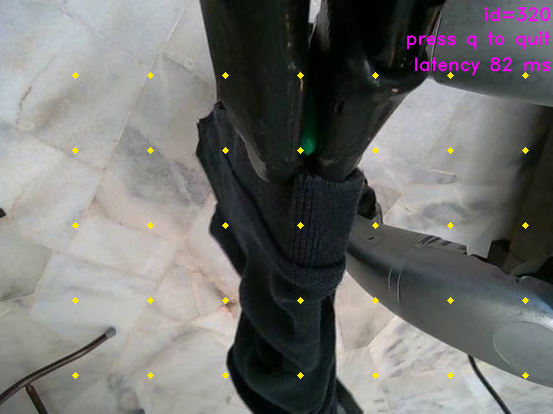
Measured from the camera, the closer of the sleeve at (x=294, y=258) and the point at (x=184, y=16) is the sleeve at (x=294, y=258).
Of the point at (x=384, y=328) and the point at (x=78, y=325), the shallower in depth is the point at (x=78, y=325).
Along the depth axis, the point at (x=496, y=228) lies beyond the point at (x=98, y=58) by 33.8 cm.
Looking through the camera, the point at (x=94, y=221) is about 83.3 cm away.
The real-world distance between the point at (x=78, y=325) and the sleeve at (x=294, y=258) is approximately 109.0 cm.
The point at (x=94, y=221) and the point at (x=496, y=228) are 111.8 cm apart.
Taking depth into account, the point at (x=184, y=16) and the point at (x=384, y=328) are 107.2 cm apart.
